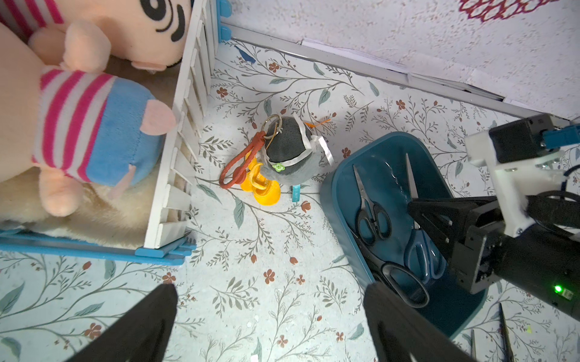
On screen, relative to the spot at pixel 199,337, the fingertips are higher.
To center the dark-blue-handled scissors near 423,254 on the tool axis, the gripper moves 22.2 cm right and 14.5 cm down.
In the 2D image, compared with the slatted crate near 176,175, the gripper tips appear lower.
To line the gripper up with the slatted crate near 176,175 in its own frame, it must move 0.3 cm up.
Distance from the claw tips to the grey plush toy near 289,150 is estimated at 15.3 cm.
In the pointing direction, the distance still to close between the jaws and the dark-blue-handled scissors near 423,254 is 16.1 cm.
